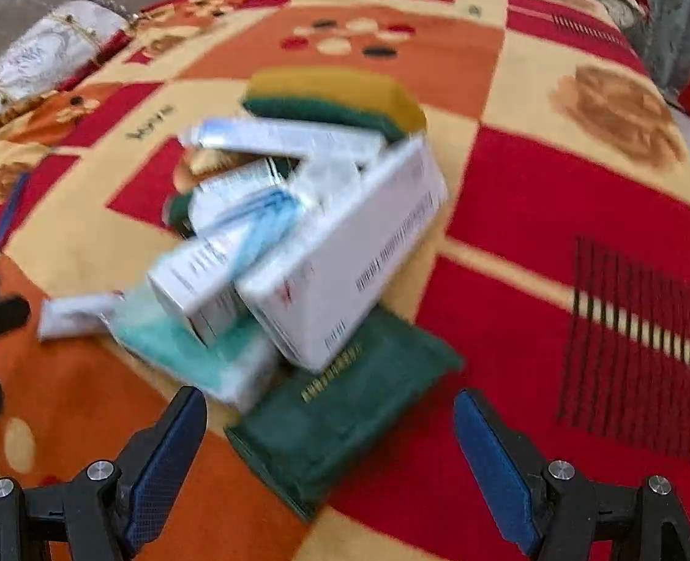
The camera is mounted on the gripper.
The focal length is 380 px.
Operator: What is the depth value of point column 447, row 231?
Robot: About 0.197 meters.
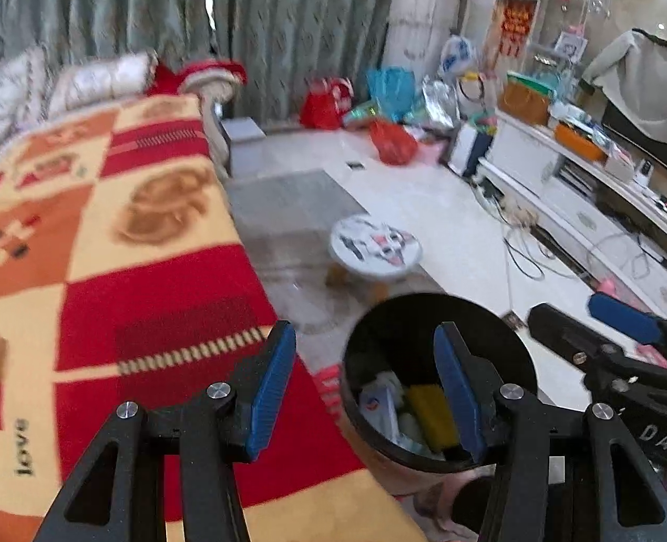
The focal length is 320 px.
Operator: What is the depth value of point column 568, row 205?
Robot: About 1.186 meters.
